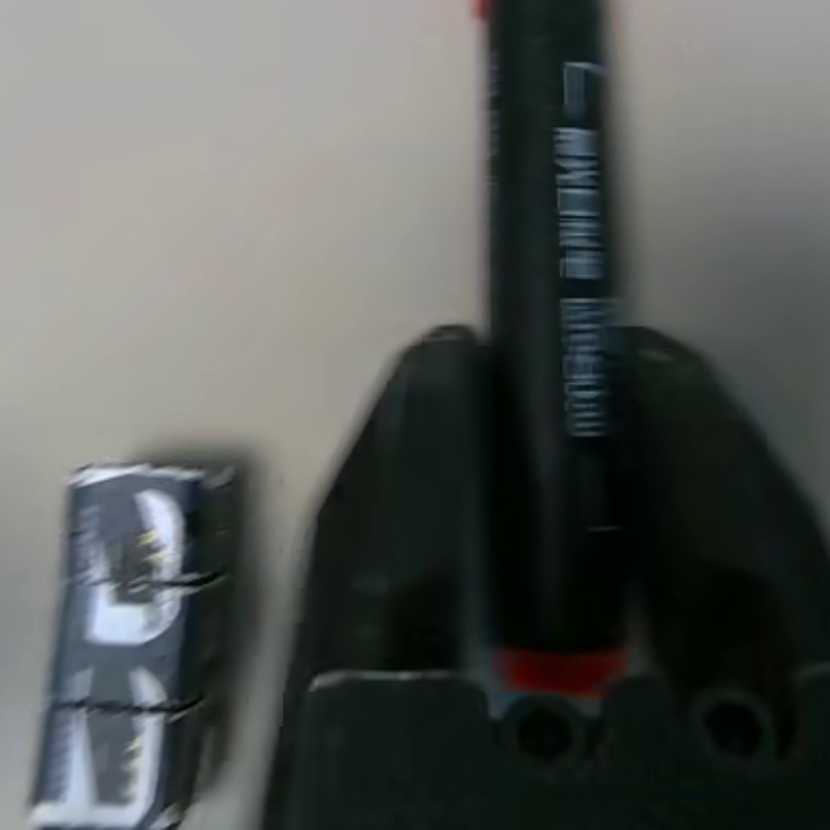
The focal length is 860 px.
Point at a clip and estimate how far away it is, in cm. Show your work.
Position in the image: (135, 636)
Endpoints: (56, 633), (241, 656)
Size in the image = √((241 − 56)² + (656 − 633)²) = 186 px
Actual size ≈ 2.3 cm
Distance from the camera = focal length × actual size / size in the image = 860 × 2.3 / 186 = 10.6 cm
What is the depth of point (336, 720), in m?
0.060
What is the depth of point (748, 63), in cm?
13.3
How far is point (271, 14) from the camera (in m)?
0.130
